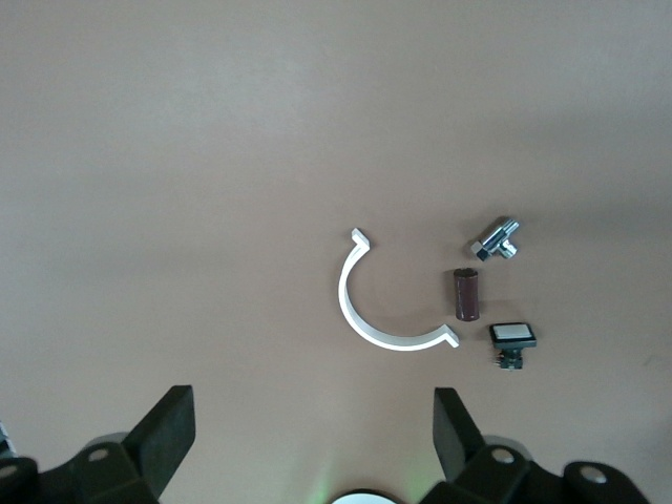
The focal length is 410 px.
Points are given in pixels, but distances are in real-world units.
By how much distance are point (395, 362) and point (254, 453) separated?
29.4cm

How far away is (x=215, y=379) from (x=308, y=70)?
45.9 cm

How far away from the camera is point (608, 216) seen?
464mm

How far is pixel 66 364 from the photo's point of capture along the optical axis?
656 mm

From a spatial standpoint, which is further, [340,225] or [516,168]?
[340,225]

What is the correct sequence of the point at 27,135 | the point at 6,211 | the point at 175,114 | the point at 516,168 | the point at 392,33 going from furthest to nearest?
the point at 6,211
the point at 27,135
the point at 175,114
the point at 516,168
the point at 392,33

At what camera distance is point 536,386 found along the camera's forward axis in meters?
0.552

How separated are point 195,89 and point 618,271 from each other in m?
0.549

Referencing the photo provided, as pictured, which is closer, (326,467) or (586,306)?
(586,306)

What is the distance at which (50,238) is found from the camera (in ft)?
1.896

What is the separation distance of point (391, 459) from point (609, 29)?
61.8 cm

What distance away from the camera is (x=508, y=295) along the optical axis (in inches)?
20.19

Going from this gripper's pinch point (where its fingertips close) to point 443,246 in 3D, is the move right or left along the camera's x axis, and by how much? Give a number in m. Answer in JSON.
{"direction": "right", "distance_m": 0.139}

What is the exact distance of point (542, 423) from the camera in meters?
0.571

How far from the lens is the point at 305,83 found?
46.0 centimetres

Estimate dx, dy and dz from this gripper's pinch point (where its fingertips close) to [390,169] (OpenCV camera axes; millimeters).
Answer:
(70, -165, 316)

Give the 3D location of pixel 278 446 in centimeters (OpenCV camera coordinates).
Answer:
(-9.8, 30.7, 65.3)

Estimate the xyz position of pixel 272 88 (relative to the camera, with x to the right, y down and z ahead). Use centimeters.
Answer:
(-7.7, -19.3, 46.7)

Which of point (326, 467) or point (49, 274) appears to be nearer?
point (49, 274)

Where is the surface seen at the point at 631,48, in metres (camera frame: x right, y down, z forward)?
(0.293, -0.209, 0.406)

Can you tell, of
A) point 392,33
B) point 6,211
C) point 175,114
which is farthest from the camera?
point 6,211

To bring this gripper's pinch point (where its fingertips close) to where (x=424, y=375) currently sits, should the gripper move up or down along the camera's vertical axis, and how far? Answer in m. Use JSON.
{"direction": "down", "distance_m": 0.104}

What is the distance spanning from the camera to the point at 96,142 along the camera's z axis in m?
0.519

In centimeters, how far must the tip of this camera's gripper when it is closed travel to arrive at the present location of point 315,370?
44.1

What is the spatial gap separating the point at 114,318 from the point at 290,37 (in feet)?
1.543

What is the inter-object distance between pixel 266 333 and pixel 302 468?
255 mm

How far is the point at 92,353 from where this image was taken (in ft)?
2.101
